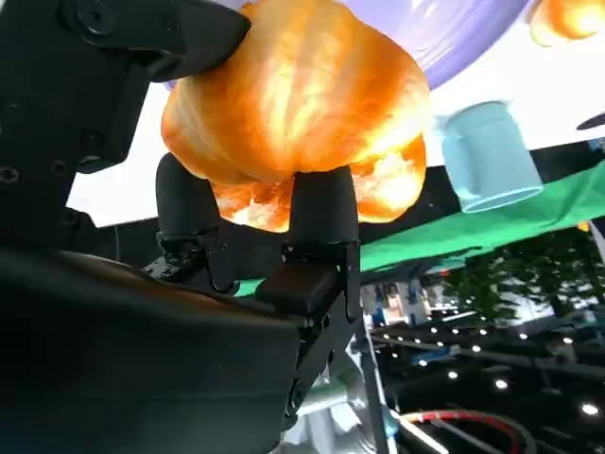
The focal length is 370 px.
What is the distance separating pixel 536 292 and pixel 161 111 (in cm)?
410.5

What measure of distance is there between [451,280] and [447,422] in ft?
6.610

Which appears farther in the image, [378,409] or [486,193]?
[378,409]

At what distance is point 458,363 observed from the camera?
509.9cm

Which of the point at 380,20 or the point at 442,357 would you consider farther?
the point at 442,357

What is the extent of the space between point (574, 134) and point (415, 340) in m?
5.238

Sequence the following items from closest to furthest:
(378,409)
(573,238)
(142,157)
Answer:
(142,157) → (378,409) → (573,238)

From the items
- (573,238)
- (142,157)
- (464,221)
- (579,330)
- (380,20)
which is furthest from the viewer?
(579,330)

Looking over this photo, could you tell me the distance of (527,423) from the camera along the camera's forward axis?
14.722ft

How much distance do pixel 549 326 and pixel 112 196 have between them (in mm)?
5421

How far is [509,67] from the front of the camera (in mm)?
306

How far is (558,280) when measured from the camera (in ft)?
11.377

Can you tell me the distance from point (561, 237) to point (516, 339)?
1917 mm

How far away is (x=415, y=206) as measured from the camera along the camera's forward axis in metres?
0.811

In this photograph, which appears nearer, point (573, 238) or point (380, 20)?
point (380, 20)

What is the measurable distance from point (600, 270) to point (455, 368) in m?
2.433

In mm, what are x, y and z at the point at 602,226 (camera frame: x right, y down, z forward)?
(858, -10, 1049)

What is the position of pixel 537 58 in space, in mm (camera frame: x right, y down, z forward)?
(192, -141, 300)

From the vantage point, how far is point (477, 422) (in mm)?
4496

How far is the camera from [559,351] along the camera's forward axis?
4493 mm

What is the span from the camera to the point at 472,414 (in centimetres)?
458.1

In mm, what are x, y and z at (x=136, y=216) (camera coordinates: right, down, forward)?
(-221, -19, 492)

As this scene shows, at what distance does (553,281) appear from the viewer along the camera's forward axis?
3485 mm
